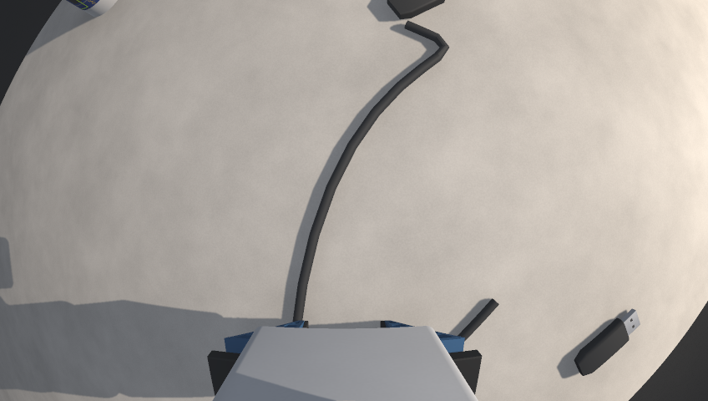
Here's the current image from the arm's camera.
### Camera distance of the plug seen at (606, 343), in cm? No need to be exact. Digits only.
13

### Depth to the spot at pixel (360, 87), please. Use cm. No need to be exact. Digits only.
16

### What distance separates the spot at pixel (384, 63) from the camera, in cm? No need to be exact. Digits only.
16

### distance camera the spot at pixel (450, 74)
Use cm. No need to be exact. Digits only.
15

### Estimate how far from the lens the spot at pixel (344, 83) is. Use cm. No need to be exact. Digits only.
16

### What's the camera depth reading for the spot at pixel (229, 296), in cm? No need to be exact. Digits only.
16

